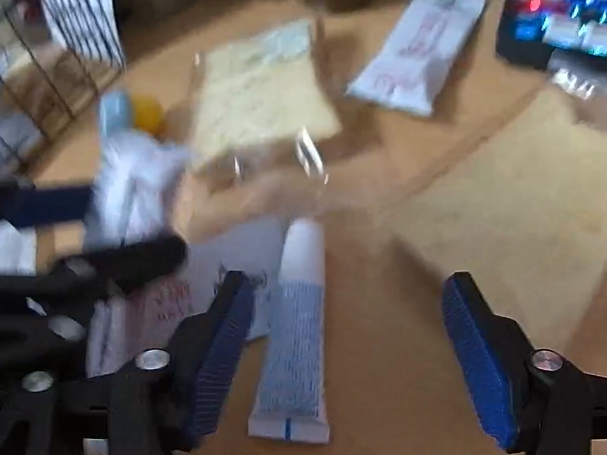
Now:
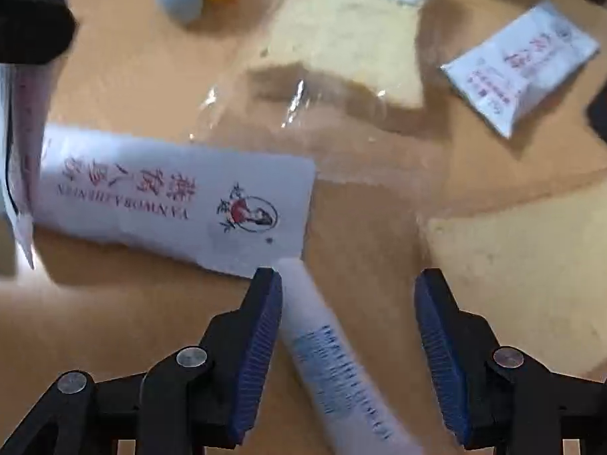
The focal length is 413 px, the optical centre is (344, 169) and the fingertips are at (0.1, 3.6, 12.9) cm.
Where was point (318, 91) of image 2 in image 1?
[252, 161]
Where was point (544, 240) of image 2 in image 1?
[502, 177]
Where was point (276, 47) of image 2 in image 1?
[207, 144]
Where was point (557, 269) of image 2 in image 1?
[527, 195]
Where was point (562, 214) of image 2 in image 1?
[509, 148]
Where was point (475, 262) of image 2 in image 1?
[443, 227]
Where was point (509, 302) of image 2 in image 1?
[491, 245]
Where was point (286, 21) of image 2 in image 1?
[208, 121]
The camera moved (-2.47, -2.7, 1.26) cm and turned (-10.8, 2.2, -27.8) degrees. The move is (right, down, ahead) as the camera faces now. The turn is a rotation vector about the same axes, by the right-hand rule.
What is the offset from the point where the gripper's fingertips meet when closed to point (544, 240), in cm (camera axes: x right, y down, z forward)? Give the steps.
Same point in image 1: (502, 177)
Lens distortion: noticeable, but triangulation still works here
Corrected for the turn = (502, 177) rotated by (10.8, -2.2, 27.8) degrees = (481, 170)
Parallax in y = 170 - 240 = -70 px
Pixels from centre = 170 - 169 = 1 px
Depth = (focal length × move down - pixels from centre × move ahead) / parallax = (413 × (-2.7) - 1 × 1.26) / (-70) = (-1115.1 - 1.26) / (-70) = -1116.36 / (-70) = 15.9 cm
Right of the camera ≈ 8.5 cm
Down from the camera ≈ 3.0 cm
From the fingertips = (right, down, depth) - fingertips = (8.5, 3.0, 15.9) - (0.1, 3.6, 12.9) = (8.4, -0.6, 3.0) cm
Is that point where the fingertips would close? no
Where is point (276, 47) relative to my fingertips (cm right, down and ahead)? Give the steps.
Same point in image 1: (207, 144)
Lens distortion: small
Corrected for the turn = (207, 144) rotated by (10.8, -2.2, 27.8) degrees = (232, -3)
Parallax in y = -3 - 47 = -50 px
Pixels from centre = -3 - 169 = -172 px
Depth = (focal length × move down - pixels from centre × move ahead) / parallax = (413 × (-2.7) - (-172) × 1.26) / (-50) = (-1115.1 - (-216.72)) / (-50) = -898.38 / (-50) = 18.0 cm
Right of the camera ≈ -3.1 cm
Down from the camera ≈ -5.6 cm
From the fingertips = (right, down, depth) - fingertips = (-3.1, -5.6, 18.0) - (0.1, 3.6, 12.9) = (-3.2, -9.2, 5.1) cm
Is that point where the fingertips would close? no
